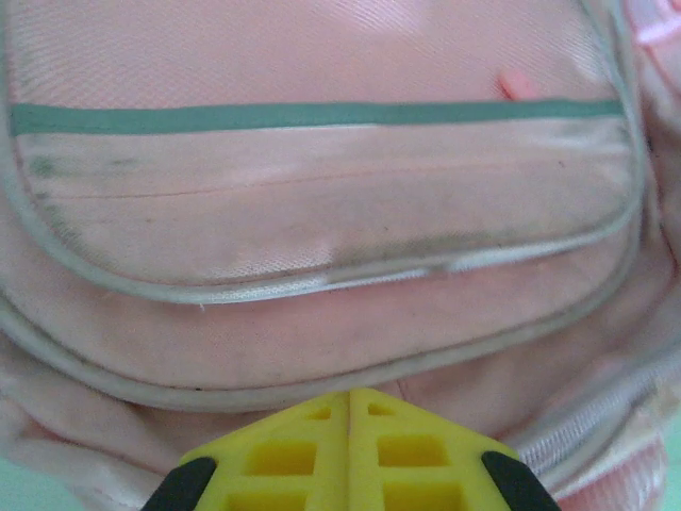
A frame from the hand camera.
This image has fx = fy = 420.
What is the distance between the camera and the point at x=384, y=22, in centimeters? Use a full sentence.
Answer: From where the picture was taken, the point at x=384, y=22 is about 15.5 centimeters away.
